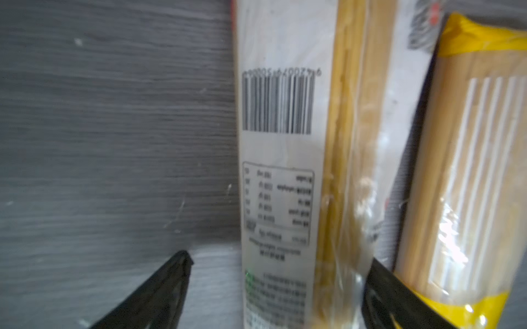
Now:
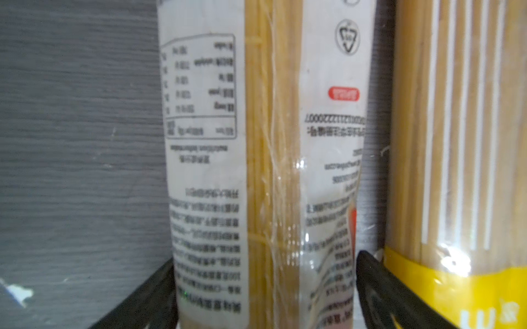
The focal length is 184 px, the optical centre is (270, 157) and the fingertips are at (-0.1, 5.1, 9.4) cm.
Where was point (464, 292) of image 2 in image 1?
[452, 316]
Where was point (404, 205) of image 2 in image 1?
[416, 252]
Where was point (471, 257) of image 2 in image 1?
[462, 295]
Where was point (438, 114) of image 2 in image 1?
[452, 198]
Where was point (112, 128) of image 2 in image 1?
[181, 201]
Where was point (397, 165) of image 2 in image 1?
[414, 223]
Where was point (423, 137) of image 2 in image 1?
[439, 212]
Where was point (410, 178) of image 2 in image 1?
[423, 235]
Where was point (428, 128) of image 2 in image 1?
[443, 205]
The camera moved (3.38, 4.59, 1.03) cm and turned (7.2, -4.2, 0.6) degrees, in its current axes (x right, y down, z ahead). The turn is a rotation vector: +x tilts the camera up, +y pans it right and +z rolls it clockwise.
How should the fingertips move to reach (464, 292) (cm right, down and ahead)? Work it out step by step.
Match in image 1: (452, 316)
Lens distortion: small
Corrected for the turn = (452, 316) rotated by (-7.2, 4.2, -0.6) degrees = (512, 377)
Shift in y = 377 − 292 = 85 px
Pixels from centre = 377 − 157 = 220 px
Depth = (focal length × move down − pixels from centre × move ahead) / shift = (184 × 4.59 − 220 × 1.03) / 85 = (844.56 − 226.6) / 85 = 617.96 / 85 = 7.3 cm
Right of the camera ≈ 7.7 cm
Down from the camera ≈ 5.0 cm
From the fingertips = (right, down, depth) − fingertips = (7.7, 5.0, 7.3) − (-0.1, 5.1, 9.4) = (7.8, -0.1, -2.1) cm
Between the fingers? no
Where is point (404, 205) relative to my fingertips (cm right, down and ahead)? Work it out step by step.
Match in image 1: (416, 252)
Lens distortion: small
Corrected for the turn = (416, 252) rotated by (-7.2, 4.2, -0.6) degrees = (454, 290)
Shift in y = 290 − 205 = 85 px
Pixels from centre = 290 − 157 = 133 px
Depth = (focal length × move down − pixels from centre × move ahead) / shift = (184 × 4.59 − 133 × 1.03) / 85 = (844.56 − 136.99) / 85 = 707.57 / 85 = 8.3 cm
Right of the camera ≈ 6.1 cm
Down from the camera ≈ 2.0 cm
From the fingertips = (right, down, depth) − fingertips = (6.1, 2.0, 8.3) − (-0.1, 5.1, 9.4) = (6.2, -3.1, -1.1) cm
Between the fingers? no
